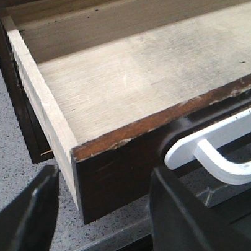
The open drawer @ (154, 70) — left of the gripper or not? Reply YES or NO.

NO

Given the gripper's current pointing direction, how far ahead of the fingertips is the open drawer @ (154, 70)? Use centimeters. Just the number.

21

